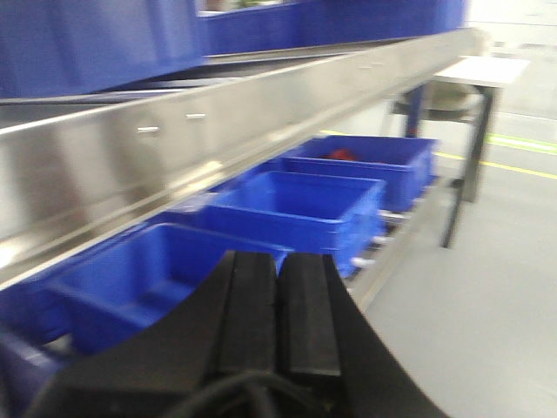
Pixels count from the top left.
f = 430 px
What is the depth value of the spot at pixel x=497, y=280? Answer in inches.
about 70.8 in

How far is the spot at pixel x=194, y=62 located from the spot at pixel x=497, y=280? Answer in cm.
about 159.2 cm

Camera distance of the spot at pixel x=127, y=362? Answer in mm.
about 70 mm

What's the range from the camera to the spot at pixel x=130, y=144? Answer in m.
about 0.322 m

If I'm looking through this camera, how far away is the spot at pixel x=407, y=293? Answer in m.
about 1.729 m

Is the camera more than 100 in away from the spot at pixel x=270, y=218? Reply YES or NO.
NO

